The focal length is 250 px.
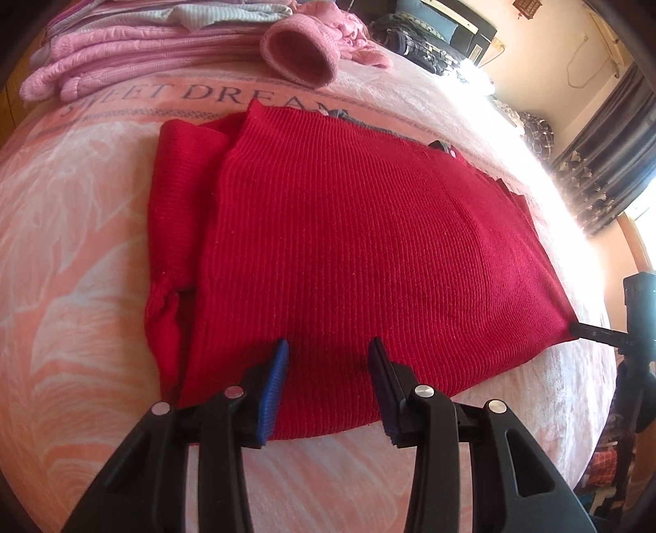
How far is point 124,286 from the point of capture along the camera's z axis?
11.0 centimetres

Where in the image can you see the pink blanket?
(82, 287)

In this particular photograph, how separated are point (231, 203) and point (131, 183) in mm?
93

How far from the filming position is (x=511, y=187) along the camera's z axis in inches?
14.93

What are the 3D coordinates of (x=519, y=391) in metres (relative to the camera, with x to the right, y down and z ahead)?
(0.180, 0.105, 0.168)

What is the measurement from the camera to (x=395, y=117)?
304mm

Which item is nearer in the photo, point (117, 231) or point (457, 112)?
point (117, 231)

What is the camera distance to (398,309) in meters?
0.143

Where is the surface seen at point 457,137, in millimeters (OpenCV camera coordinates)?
(248, -270, 379)

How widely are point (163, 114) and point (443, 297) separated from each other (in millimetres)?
301

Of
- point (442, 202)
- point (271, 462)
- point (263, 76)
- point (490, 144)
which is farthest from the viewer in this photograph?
point (490, 144)

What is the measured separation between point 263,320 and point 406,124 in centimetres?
34.3

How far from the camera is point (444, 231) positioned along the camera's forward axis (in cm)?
18.0

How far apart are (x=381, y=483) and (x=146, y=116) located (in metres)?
0.361

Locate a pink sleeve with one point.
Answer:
[301, 55]

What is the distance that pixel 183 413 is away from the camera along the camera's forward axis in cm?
6.9

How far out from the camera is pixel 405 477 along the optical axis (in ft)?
0.376

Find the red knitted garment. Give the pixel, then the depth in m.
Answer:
(348,253), 0.147 m

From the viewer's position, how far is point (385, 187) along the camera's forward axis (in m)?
0.186

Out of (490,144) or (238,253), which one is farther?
(490,144)
